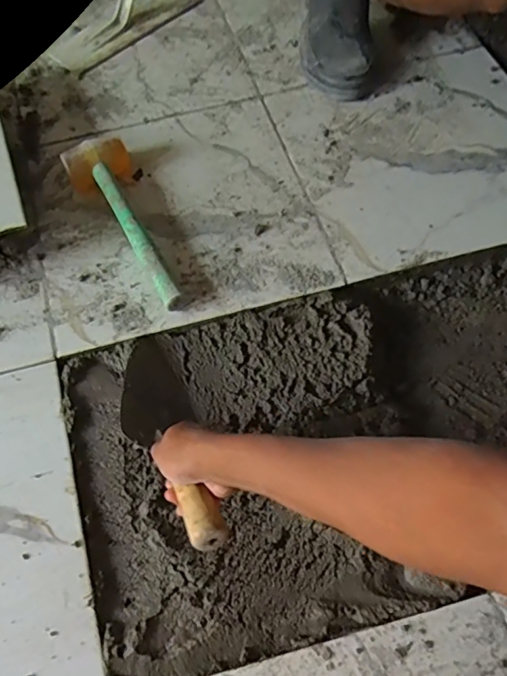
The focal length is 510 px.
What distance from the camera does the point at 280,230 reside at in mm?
757

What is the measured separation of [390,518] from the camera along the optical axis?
1.033 ft

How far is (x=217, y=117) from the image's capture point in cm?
88.2

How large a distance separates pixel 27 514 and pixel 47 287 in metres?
0.317

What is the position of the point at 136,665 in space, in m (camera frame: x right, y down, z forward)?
(-0.118, 0.333, 0.471)

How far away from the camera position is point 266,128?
0.868 m

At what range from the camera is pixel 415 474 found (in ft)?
1.016

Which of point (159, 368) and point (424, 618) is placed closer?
point (424, 618)

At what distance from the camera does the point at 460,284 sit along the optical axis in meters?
0.755

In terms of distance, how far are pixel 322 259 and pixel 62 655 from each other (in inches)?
22.84

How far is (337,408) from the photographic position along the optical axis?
2.050 ft

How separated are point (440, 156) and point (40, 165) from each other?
2.045 ft

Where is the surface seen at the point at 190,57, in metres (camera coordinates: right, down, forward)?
(-0.115, -0.492, 0.957)

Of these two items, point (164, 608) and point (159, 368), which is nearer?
point (164, 608)

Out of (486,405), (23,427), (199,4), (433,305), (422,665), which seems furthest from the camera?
(199,4)

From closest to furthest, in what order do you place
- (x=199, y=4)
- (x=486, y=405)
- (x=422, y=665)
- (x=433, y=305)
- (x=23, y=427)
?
(x=422, y=665), (x=23, y=427), (x=486, y=405), (x=433, y=305), (x=199, y=4)

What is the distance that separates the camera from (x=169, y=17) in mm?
1023

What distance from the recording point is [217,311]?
68.8 cm

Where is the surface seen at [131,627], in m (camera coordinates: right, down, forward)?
(-0.126, 0.301, 0.487)

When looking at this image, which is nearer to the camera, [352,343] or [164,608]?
[164,608]

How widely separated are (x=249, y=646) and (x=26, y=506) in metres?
0.289

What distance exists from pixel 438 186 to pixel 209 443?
57.0 cm

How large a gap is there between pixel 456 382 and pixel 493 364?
59 millimetres
